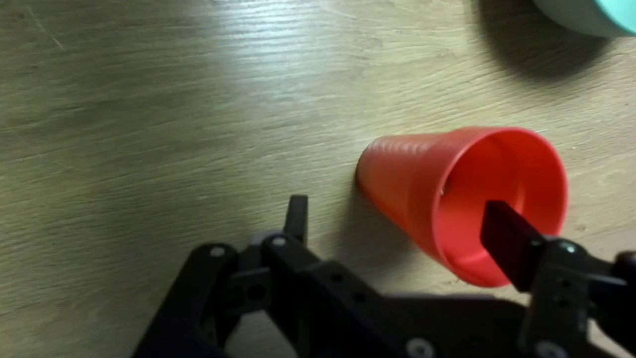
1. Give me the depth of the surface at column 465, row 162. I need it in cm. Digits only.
22.9
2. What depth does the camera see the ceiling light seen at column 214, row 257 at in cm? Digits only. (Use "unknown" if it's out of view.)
unknown
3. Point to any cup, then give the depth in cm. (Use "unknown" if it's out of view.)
column 460, row 199, 23.2 cm
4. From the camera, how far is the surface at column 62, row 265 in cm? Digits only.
20.9
